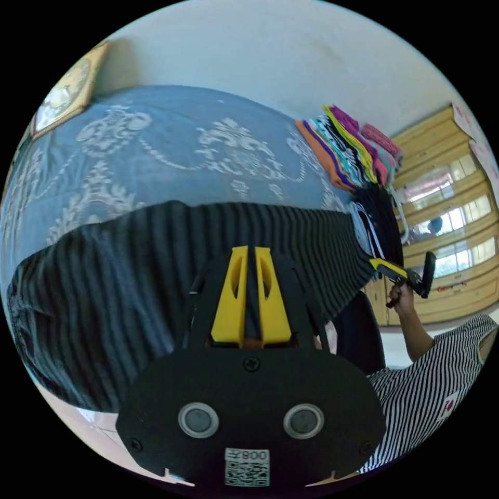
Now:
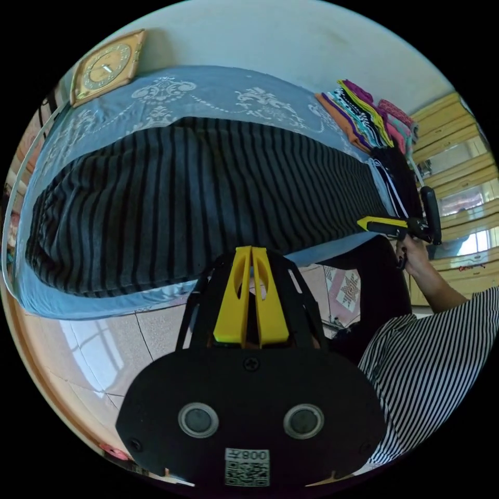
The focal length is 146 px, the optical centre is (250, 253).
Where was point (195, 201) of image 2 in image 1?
[151, 342]
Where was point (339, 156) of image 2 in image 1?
[321, 218]
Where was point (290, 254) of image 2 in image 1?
hidden
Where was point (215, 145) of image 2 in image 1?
[162, 252]
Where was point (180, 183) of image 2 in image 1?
[129, 321]
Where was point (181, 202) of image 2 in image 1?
[137, 345]
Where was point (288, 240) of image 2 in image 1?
hidden
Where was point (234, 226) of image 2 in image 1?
hidden
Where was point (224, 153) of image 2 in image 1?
[175, 263]
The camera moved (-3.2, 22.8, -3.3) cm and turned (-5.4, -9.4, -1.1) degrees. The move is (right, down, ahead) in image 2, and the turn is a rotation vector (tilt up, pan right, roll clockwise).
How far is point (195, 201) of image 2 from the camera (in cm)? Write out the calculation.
Same point in image 1: (151, 342)
Lens distortion: too large to triangulate
Depth by eye ≈ 25.8 cm
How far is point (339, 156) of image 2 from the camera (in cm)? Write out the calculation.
Same point in image 1: (321, 218)
Lens distortion: too large to triangulate
Depth by eye ≈ 45.3 cm
